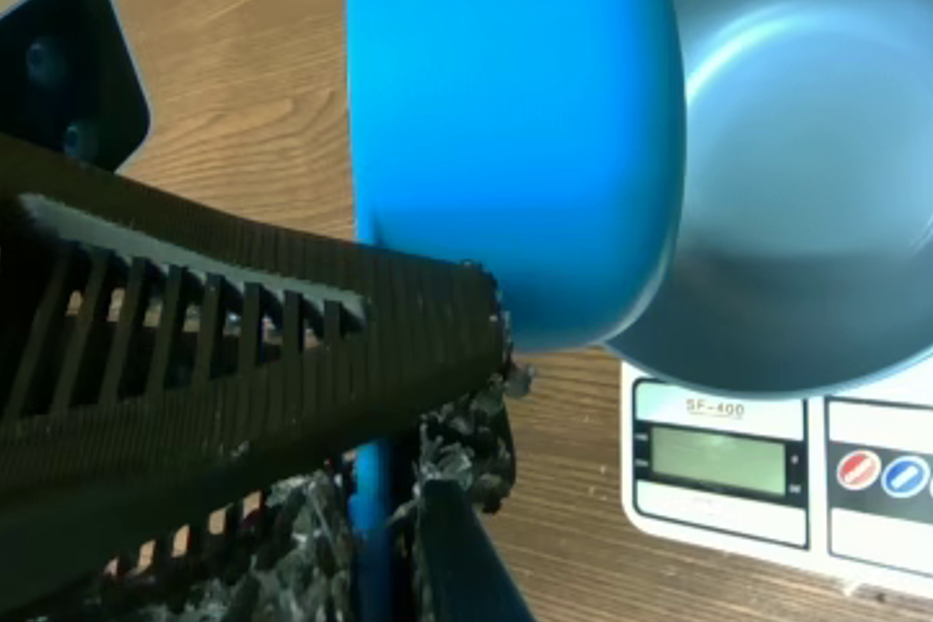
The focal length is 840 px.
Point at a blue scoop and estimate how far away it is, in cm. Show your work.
Position in the image: (517, 86)
Opposite edges: (351, 110), (682, 110)
Apparent size = 682 - 351 = 331 px
Actual size ≈ 4.5 cm
Depth = focal length · actual size / apparent size = 840 · 4.5 / 331 = 11.4 cm
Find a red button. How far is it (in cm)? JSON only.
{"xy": [861, 465], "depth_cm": 29.0}
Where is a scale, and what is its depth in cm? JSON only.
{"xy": [908, 483], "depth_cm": 28.0}
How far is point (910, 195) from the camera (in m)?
0.284
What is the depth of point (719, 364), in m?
0.267
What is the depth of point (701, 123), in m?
0.332
